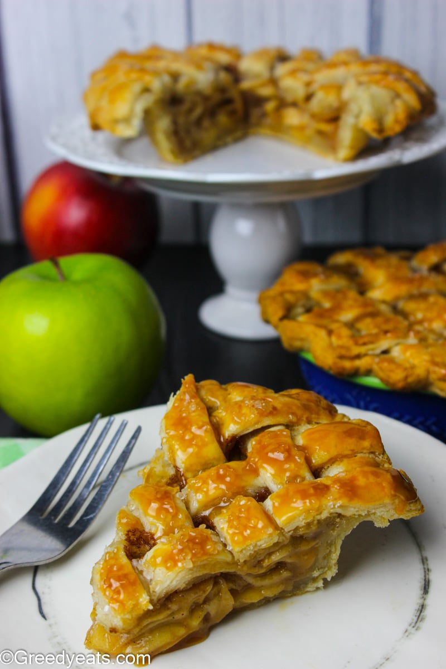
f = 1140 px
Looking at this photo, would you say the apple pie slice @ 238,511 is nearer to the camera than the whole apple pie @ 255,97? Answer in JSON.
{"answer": true}
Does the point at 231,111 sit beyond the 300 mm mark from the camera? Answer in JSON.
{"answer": true}
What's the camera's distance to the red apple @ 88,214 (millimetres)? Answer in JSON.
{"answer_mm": 674}
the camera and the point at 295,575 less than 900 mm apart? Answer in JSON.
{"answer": true}
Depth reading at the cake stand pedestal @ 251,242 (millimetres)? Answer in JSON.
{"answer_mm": 634}
